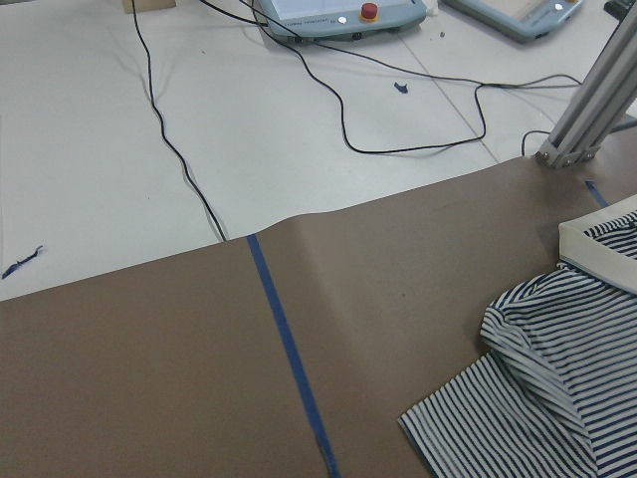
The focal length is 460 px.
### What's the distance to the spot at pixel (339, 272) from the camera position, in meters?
0.459m.

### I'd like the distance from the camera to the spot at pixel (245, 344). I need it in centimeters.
That's 41.2cm.

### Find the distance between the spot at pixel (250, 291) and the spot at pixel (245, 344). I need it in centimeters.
Close to 5.2cm.

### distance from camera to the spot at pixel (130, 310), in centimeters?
About 42.2cm.

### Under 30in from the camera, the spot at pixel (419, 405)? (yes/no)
Yes

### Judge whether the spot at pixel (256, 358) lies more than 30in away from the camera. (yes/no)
No

